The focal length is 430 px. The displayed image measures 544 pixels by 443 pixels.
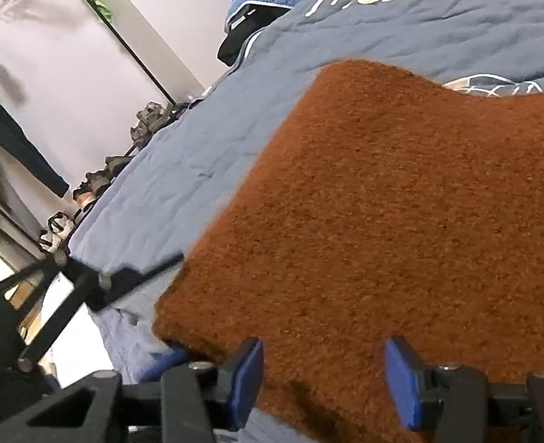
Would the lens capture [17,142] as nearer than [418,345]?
No

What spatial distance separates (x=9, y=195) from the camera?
1.849 metres

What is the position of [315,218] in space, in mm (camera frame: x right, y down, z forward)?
(21, -2, 210)

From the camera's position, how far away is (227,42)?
3.591 feet

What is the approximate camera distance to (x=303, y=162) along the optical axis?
0.232 m

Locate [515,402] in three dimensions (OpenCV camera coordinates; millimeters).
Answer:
(52, 39, 78)

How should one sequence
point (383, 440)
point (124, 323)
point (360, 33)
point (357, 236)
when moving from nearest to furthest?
point (383, 440) → point (357, 236) → point (124, 323) → point (360, 33)

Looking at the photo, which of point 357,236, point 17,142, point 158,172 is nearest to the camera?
point 357,236

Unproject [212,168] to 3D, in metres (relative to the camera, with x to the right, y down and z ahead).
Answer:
(-0.060, -0.054, 0.440)

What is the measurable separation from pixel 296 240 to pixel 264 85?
14.35 inches

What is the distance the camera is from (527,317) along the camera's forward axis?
130 millimetres

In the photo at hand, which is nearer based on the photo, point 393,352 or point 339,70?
point 393,352

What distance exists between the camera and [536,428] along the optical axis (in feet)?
0.204

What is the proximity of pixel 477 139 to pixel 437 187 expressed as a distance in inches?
1.28

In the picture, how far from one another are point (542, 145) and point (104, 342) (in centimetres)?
41.7

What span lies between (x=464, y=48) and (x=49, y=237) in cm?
200.8

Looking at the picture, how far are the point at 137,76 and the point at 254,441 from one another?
2251 mm

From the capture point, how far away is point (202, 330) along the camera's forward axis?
202mm

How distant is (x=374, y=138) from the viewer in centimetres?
21.8

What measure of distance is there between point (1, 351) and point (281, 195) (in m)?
0.162

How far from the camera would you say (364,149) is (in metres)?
0.217

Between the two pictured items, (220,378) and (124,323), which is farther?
(124,323)

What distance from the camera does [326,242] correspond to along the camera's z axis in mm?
199
